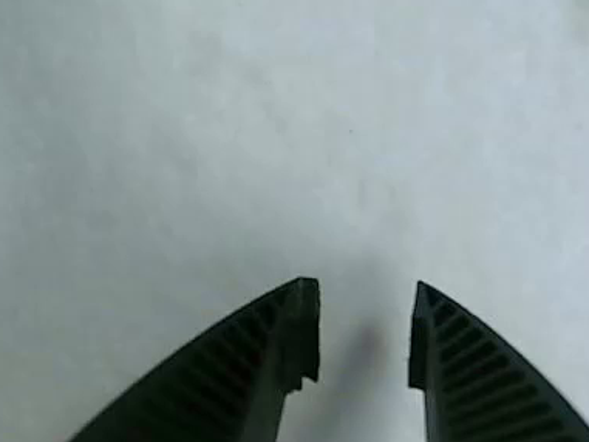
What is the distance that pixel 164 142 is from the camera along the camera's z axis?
143mm

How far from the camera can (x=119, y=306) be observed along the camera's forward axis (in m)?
0.142

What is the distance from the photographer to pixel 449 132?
13.7 centimetres

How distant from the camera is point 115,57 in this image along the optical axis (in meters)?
0.146

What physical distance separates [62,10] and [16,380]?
7.5cm

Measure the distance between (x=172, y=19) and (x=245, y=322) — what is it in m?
0.066

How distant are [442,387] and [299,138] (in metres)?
0.061

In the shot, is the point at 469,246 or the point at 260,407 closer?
the point at 260,407

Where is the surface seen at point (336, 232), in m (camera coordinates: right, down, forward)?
(0.008, 0.002, 0.138)

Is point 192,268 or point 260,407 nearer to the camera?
point 260,407

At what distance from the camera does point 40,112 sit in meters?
0.147

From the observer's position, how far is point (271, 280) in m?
0.139

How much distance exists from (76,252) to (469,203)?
0.079 metres

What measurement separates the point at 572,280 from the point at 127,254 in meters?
0.088

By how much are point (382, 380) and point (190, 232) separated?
1.88 inches

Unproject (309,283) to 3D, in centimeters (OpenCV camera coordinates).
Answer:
(0.3, 1.1, 12.5)

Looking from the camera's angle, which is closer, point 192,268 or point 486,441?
point 486,441

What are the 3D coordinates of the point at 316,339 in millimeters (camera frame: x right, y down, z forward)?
(4, 21, 123)

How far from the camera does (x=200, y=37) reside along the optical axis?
14.4cm

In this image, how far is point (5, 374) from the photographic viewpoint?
0.144 meters

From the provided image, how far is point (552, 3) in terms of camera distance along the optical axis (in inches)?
5.35
